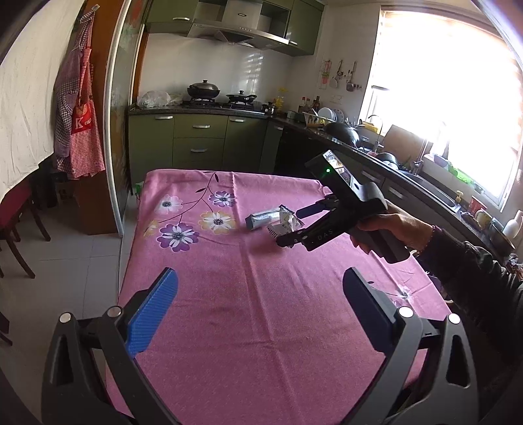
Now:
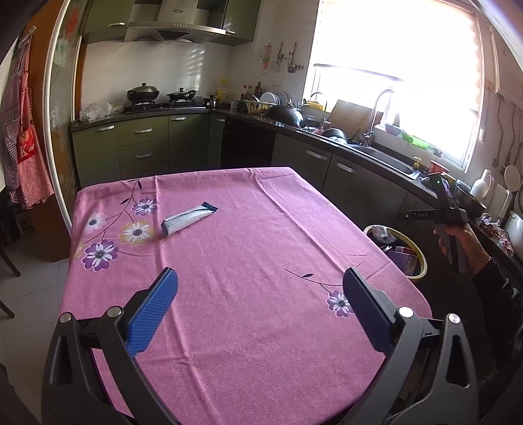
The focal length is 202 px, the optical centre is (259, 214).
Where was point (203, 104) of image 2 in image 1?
[261, 110]
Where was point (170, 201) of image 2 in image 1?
[248, 198]
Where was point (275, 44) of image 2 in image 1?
[335, 61]
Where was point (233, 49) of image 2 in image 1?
[293, 60]
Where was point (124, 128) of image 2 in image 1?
[182, 121]
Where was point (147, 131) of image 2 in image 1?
[205, 127]
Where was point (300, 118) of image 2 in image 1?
[356, 138]
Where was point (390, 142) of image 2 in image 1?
[437, 173]
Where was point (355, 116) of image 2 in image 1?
[407, 143]
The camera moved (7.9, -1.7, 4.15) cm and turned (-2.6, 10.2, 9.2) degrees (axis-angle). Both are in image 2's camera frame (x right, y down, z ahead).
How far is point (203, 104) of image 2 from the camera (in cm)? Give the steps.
In image 1: (261, 110)
Lens distortion: too large to triangulate
Depth ≈ 175.1 cm
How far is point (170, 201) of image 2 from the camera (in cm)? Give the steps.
In image 1: (248, 198)
Lens distortion: too large to triangulate
Depth ≈ 41.1 cm
